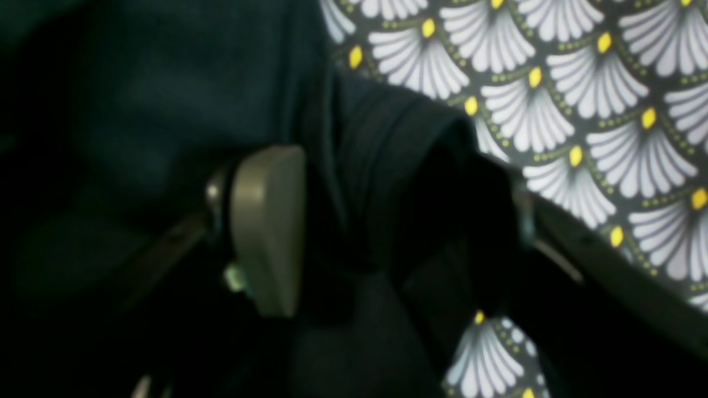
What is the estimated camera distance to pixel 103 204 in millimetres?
103

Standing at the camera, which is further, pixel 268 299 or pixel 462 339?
pixel 462 339

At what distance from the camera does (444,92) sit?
4.82 inches

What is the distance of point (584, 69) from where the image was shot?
0.410 ft

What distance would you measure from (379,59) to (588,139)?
71 mm

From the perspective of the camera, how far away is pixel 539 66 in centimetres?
12.5

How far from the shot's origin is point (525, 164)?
121mm

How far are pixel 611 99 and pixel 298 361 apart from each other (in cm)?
12.4

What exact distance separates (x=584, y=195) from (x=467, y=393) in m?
0.071

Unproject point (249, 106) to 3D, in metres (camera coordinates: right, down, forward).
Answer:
(-0.026, -0.024, 0.105)

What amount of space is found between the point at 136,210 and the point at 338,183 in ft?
0.165

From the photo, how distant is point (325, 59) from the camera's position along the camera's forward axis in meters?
0.108

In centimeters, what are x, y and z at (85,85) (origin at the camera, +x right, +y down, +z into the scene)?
(-6.6, -2.8, 10.3)

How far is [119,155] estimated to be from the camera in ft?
0.336

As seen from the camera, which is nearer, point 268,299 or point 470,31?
point 268,299

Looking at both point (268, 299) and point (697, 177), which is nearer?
point (268, 299)

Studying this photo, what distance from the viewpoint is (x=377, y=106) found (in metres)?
0.105

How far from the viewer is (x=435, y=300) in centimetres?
10.2

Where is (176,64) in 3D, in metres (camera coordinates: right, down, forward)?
(-0.044, -0.034, 0.104)
